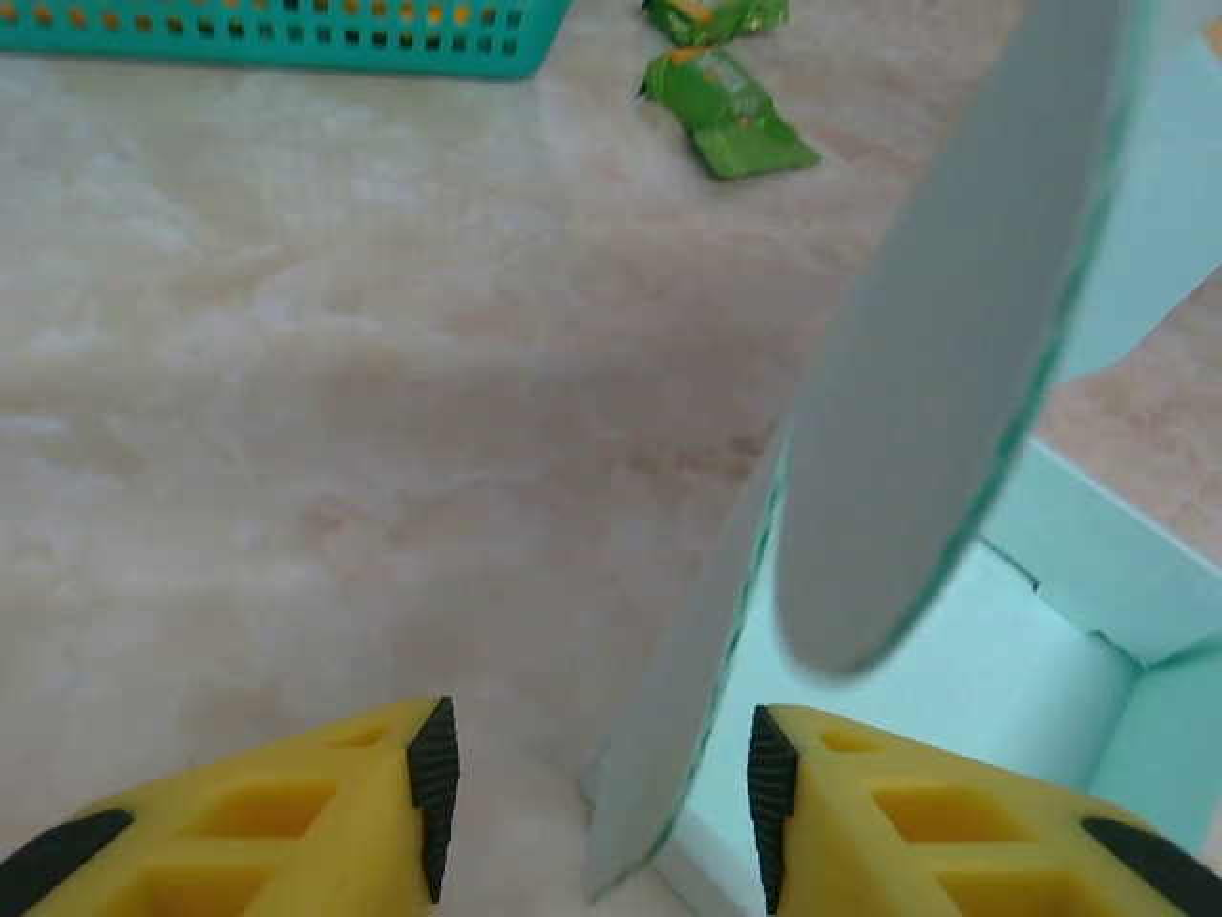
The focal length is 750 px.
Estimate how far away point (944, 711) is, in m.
0.207
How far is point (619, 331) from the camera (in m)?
0.264
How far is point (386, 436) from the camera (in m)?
0.221
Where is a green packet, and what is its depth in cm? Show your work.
Location: (739, 134)
Endpoints: (669, 52), (773, 171)
Span in pixels = √((773 − 669)² + (171 − 52)²) = 158 px
Actual span ≈ 7.3 cm
Depth = focal length × actual span ÷ span in pixels = 750 × 7.3 ÷ 158 = 34.7 cm
